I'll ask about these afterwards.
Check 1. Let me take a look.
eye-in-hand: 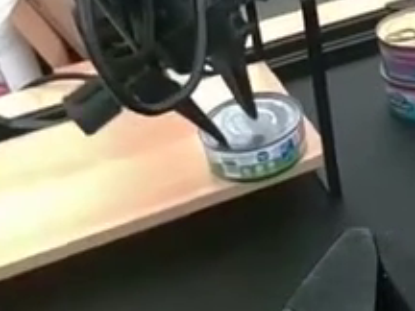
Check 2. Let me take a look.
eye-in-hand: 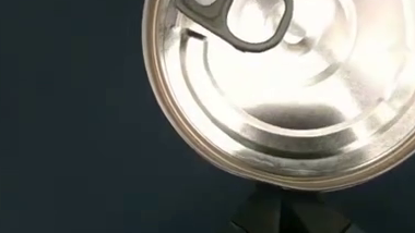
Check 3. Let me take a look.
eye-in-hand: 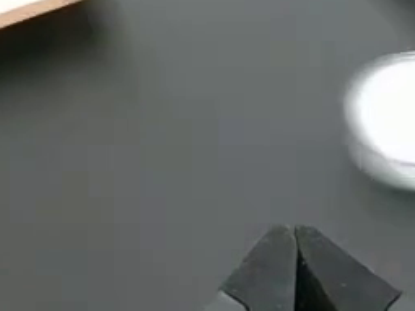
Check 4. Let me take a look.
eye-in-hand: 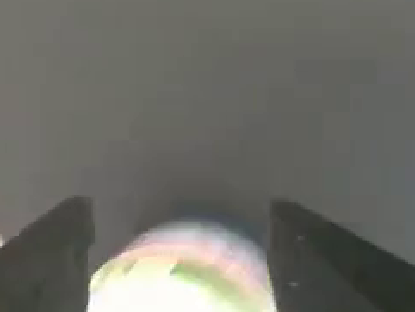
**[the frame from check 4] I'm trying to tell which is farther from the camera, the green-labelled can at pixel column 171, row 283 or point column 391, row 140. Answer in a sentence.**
Depth comparison of the green-labelled can at pixel column 171, row 283 and point column 391, row 140: the farther is point column 391, row 140.

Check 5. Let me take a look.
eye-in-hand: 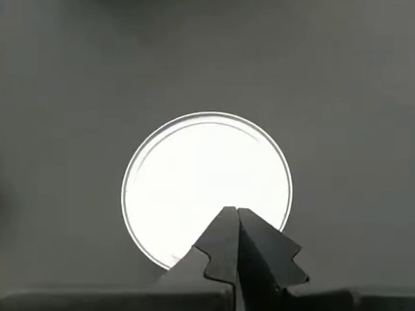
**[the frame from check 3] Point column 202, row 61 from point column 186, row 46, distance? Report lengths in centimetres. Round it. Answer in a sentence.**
distance from point column 202, row 61 to point column 186, row 46 is roughly 2cm

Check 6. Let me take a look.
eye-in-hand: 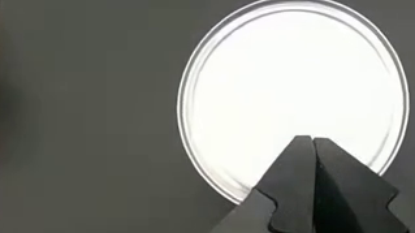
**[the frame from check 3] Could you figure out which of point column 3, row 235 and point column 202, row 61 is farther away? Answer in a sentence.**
Seen from the camera, of point column 3, row 235 and point column 202, row 61 the further one is point column 202, row 61.

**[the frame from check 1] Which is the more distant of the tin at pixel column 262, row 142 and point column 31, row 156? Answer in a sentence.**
Depth comparison of the tin at pixel column 262, row 142 and point column 31, row 156: the farther is point column 31, row 156.

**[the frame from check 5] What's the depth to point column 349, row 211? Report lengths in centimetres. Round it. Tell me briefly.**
The depth at point column 349, row 211 is 18cm.

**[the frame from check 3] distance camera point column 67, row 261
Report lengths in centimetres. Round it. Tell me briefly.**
The depth at point column 67, row 261 is 31cm.

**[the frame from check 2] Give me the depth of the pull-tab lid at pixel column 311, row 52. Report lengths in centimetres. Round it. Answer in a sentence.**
As far as I can tell, the pull-tab lid at pixel column 311, row 52 is 10cm from the camera.

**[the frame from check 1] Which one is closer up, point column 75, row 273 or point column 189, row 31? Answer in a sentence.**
In the comparison between point column 75, row 273 and point column 189, row 31, the closer to the camera is point column 189, row 31.

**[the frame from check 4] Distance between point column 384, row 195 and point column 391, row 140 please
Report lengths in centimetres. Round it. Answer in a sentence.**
The distance from point column 384, row 195 to point column 391, row 140 is 2cm.

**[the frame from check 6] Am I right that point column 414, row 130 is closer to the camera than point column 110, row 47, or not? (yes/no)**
yes

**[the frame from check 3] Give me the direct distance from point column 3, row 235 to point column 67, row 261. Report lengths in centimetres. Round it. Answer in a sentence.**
The vector from point column 3, row 235 to point column 67, row 261 has a length of 5cm.

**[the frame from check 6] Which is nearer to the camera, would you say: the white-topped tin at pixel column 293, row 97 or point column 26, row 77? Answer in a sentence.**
Depth-wise, of the white-topped tin at pixel column 293, row 97 and point column 26, row 77, the nearer is the white-topped tin at pixel column 293, row 97.

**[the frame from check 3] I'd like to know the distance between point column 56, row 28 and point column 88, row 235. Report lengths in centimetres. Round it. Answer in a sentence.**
The distance separating point column 56, row 28 and point column 88, row 235 is roughly 20cm.

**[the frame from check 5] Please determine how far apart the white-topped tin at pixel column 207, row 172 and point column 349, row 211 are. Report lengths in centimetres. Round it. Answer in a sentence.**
The distance of the white-topped tin at pixel column 207, row 172 from point column 349, row 211 is about 9cm.

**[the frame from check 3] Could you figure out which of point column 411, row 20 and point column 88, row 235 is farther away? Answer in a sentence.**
Of point column 411, row 20 and point column 88, row 235, the camera is farther from point column 411, row 20.

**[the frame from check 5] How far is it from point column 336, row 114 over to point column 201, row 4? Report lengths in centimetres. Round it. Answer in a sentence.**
Point column 201, row 4 lies at a distance from point column 336, row 114 of about 14cm.

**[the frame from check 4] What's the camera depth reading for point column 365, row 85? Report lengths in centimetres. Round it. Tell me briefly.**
Point column 365, row 85 is at a depth of 22cm.

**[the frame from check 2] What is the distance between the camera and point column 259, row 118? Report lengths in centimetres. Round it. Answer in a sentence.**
Along the camera's viewing axis, point column 259, row 118 is 10cm out.

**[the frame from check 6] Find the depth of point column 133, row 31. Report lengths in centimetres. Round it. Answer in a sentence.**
As far as I can tell, point column 133, row 31 is 22cm from the camera.

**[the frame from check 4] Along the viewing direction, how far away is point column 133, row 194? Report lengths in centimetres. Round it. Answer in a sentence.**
From where the picture was taken, point column 133, row 194 is about 25cm away.

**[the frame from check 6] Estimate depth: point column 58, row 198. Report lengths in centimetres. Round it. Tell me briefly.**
The depth of point column 58, row 198 is 21cm.

